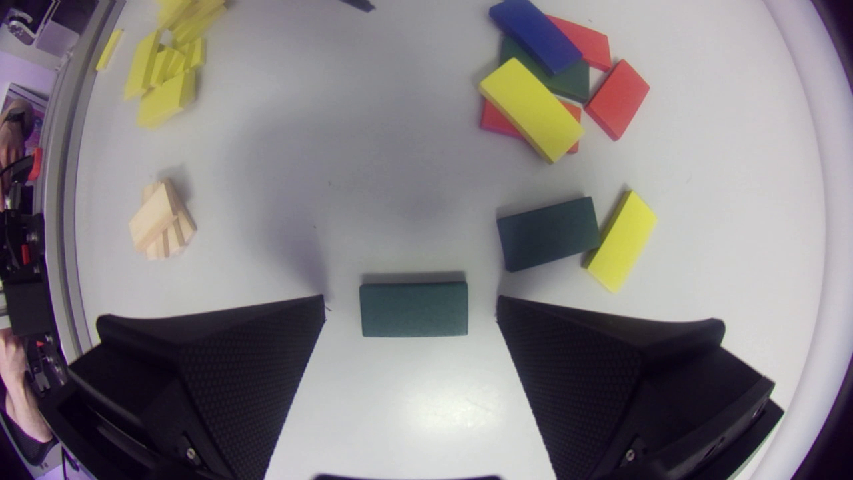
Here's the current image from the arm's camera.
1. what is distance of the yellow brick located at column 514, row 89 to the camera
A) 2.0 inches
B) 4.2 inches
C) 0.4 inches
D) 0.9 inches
B)
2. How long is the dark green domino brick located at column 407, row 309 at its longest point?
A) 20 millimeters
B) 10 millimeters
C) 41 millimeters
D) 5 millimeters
C)
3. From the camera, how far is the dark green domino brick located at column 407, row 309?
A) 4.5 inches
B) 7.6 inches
A)
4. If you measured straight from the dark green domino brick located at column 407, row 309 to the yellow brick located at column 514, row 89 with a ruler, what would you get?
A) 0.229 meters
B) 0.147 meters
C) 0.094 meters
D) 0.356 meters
C)
